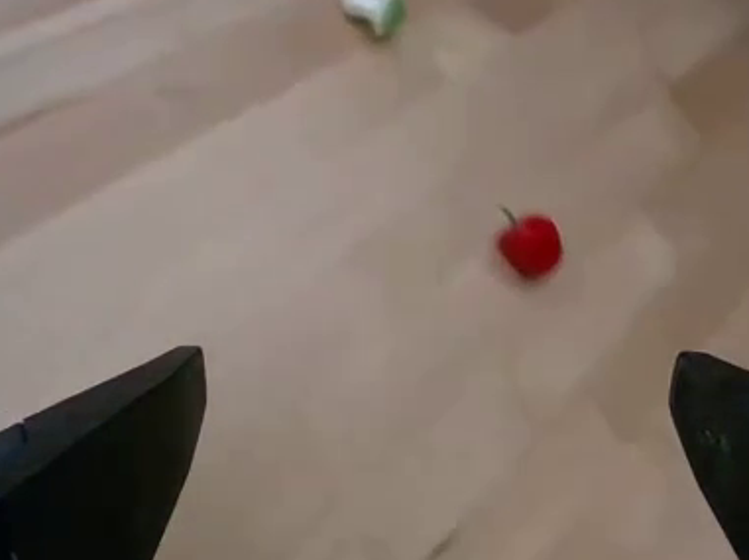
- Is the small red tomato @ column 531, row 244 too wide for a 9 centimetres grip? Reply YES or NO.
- NO
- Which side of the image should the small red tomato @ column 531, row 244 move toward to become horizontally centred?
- left
